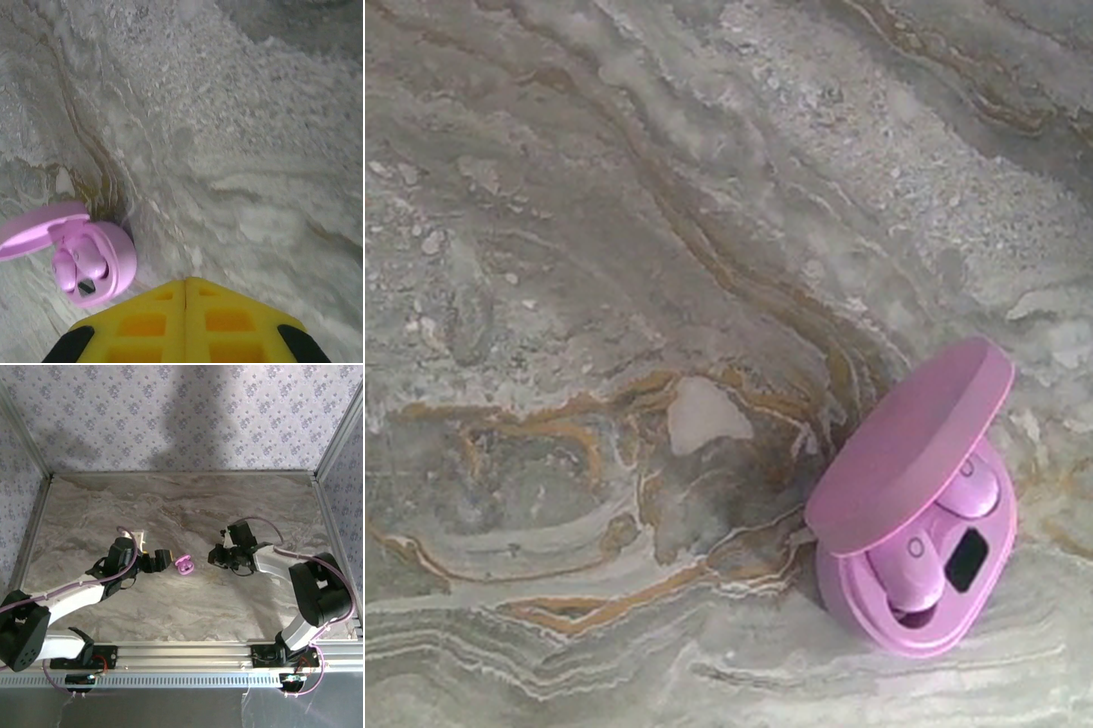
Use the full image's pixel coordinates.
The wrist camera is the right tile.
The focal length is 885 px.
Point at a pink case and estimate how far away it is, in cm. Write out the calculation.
Position in the image: (880, 616)
Endpoints: (852, 629), (1008, 358)
Span in the image = √((1008 − 852)² + (629 − 358)²) = 313 px
Real span ≈ 6.7 cm
Depth = focal length × real span ÷ span in the image = 885 × 6.7 ÷ 313 = 18.9 cm
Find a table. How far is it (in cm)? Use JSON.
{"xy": [483, 165], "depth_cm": 20.3}
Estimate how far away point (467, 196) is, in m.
0.198
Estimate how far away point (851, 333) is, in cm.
23.7
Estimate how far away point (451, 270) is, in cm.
19.0
